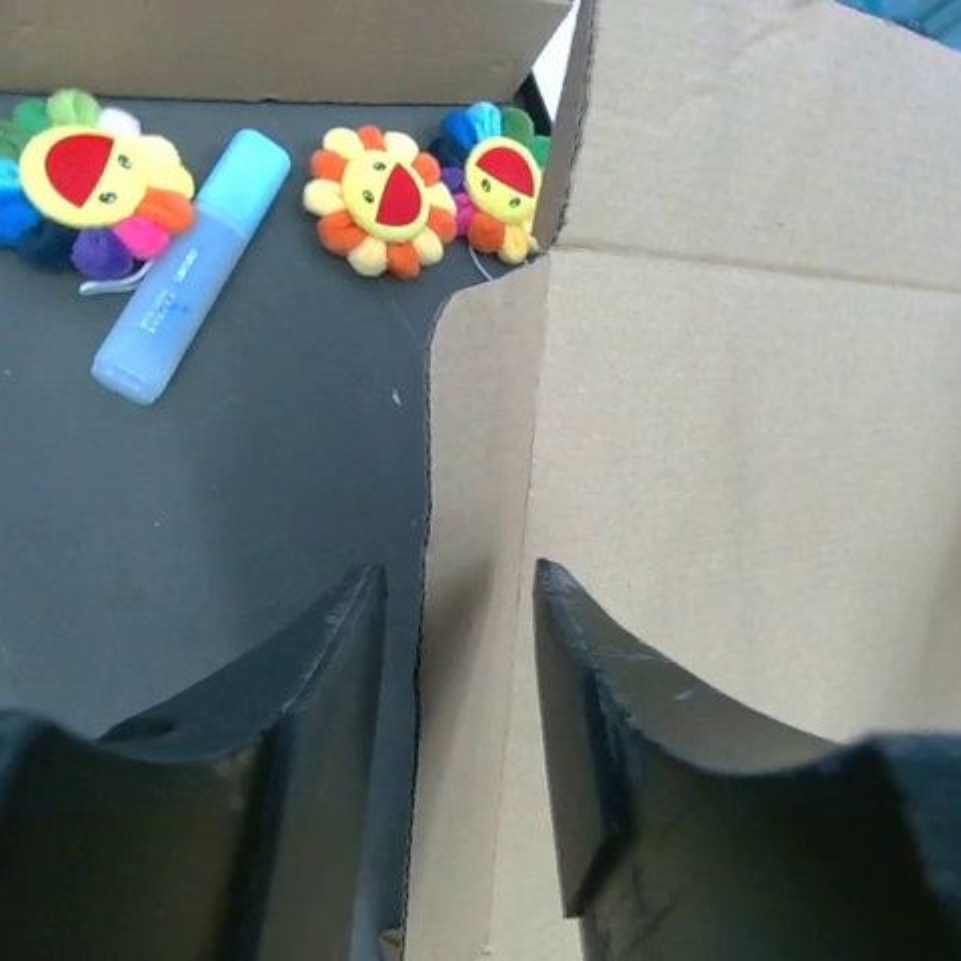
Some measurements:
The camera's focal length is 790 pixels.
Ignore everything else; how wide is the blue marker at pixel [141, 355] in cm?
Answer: Close to 2.2 centimetres.
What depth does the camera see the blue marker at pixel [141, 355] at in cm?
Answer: It's roughly 25.6 centimetres from the lens.
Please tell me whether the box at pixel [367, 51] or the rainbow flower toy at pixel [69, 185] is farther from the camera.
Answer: The box is more distant.
